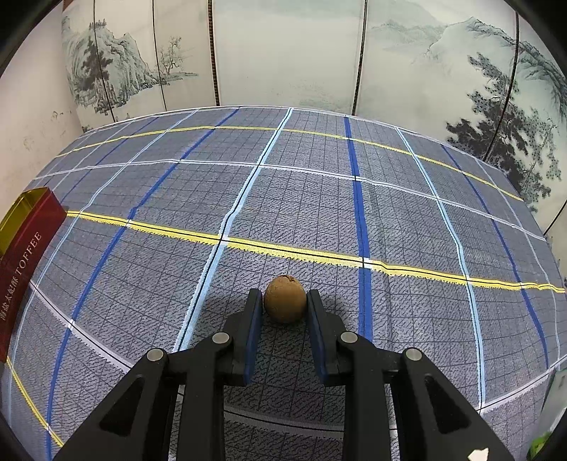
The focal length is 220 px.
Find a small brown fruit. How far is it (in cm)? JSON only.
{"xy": [284, 296], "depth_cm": 10.9}
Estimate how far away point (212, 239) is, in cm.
15.8
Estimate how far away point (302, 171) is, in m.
0.217
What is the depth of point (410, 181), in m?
0.218
